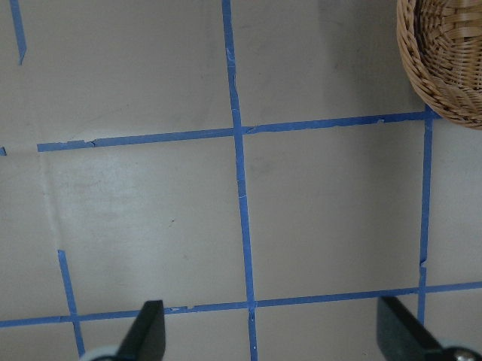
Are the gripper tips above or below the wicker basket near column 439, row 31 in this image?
below
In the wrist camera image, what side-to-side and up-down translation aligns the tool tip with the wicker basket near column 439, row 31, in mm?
right: 211, up: 200
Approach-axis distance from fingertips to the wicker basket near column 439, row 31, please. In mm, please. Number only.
261
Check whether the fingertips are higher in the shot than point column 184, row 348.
yes
